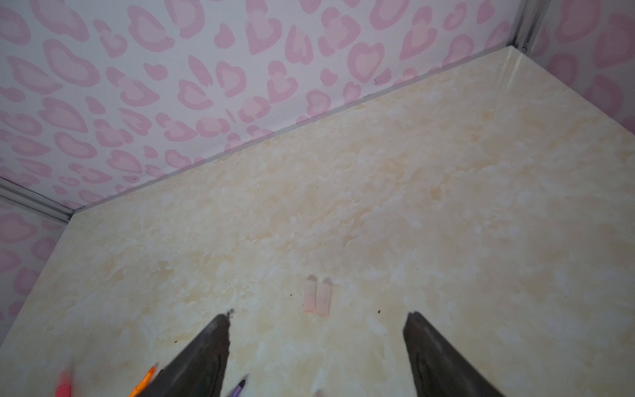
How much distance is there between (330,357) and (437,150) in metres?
0.318

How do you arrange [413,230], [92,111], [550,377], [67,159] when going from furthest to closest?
1. [67,159]
2. [92,111]
3. [413,230]
4. [550,377]

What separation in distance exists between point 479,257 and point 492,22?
1.405ft

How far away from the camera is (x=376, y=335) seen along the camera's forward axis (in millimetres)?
258

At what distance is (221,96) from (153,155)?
0.244 m

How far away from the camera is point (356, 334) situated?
0.868ft

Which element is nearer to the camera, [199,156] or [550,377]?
[550,377]

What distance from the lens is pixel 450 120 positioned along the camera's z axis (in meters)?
0.376

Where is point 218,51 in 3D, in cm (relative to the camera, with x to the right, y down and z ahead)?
(-17.5, -24.9, 40.0)

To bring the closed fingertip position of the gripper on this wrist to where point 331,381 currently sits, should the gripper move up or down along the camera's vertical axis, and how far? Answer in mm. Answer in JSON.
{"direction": "down", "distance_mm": 142}

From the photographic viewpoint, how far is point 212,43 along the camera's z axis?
0.390 meters

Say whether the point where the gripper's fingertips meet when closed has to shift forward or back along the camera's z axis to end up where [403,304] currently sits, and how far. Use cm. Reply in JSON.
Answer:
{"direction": "forward", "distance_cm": 17.0}

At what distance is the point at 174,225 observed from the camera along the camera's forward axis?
18.17 inches

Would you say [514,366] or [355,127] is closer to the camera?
[514,366]

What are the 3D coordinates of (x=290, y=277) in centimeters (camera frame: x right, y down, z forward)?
(-3.6, 10.7, 32.6)

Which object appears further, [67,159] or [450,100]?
[67,159]

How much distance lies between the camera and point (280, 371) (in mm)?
271

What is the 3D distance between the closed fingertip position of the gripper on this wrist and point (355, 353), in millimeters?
204

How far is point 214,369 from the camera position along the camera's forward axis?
82 millimetres

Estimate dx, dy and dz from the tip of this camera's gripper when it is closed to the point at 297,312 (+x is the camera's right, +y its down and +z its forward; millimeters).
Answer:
(-23, 91, 204)

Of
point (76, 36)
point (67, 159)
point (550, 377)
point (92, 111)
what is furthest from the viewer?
point (67, 159)

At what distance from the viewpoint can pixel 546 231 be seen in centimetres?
25.7

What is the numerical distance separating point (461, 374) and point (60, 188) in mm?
889

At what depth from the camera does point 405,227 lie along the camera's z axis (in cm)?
31.0

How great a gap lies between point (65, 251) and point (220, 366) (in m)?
0.731

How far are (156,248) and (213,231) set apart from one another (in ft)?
0.437

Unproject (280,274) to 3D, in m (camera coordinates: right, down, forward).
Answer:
(-0.053, 0.105, 0.333)
